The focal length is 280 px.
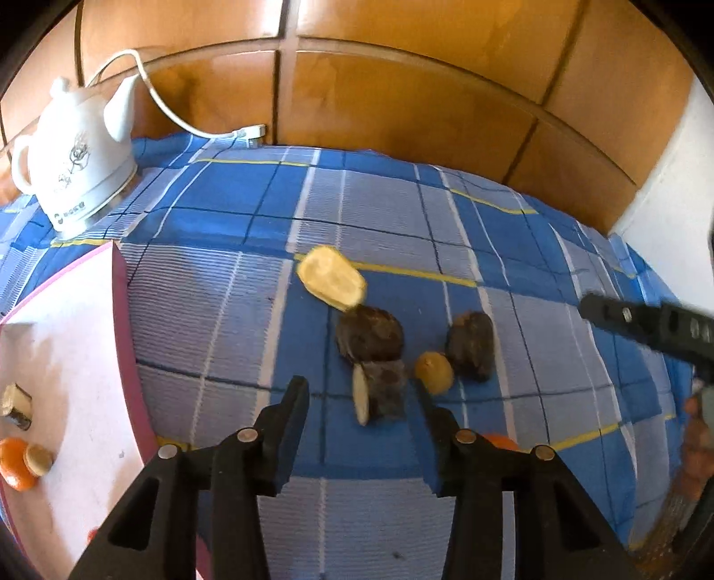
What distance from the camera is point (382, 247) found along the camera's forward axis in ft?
0.782

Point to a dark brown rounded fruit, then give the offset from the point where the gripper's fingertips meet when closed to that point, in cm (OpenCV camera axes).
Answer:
[369, 333], offset (0.9, -2.1, 3.5)

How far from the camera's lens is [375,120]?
31.9 centimetres

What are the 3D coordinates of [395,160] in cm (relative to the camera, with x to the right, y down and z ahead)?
(5.5, -20.5, 33.1)

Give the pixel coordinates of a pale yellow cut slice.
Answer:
[331,278]

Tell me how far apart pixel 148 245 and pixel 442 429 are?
261 mm

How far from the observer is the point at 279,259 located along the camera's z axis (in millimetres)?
209

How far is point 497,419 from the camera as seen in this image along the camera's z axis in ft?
0.553

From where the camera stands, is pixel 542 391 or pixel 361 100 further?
pixel 361 100

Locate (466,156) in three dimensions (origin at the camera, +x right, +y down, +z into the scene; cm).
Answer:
(17.7, -24.7, 36.0)

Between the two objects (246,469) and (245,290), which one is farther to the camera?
(245,290)

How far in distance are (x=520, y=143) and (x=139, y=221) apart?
0.536 m

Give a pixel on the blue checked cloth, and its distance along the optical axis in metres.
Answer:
(388, 210), 0.271 metres

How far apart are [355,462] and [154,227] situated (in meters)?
0.263

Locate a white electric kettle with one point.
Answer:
[74,165]

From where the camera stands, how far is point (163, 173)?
261 millimetres

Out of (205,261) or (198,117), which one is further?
(198,117)

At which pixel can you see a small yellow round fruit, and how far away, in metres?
[434, 373], 0.160 metres

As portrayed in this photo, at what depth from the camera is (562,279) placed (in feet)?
0.896

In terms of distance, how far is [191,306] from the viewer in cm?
17.2

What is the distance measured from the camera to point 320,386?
16.3 centimetres

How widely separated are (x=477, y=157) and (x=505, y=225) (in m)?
0.146
